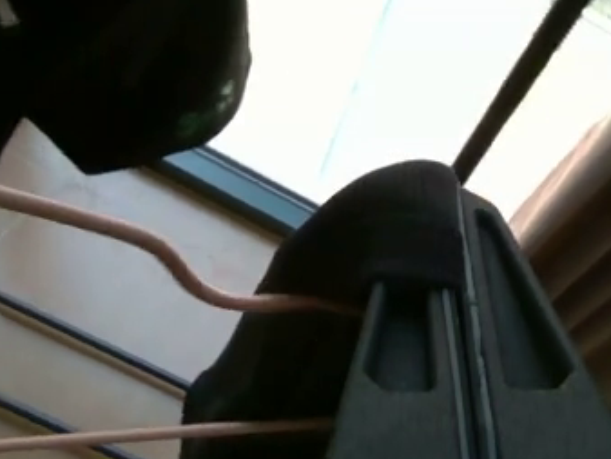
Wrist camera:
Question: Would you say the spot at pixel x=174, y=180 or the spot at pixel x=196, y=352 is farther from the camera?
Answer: the spot at pixel x=174, y=180

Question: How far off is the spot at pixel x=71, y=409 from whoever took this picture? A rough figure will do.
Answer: approximately 110 cm

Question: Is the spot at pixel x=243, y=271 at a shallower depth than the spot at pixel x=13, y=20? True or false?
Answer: false

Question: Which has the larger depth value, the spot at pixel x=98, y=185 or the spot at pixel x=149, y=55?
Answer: the spot at pixel x=98, y=185

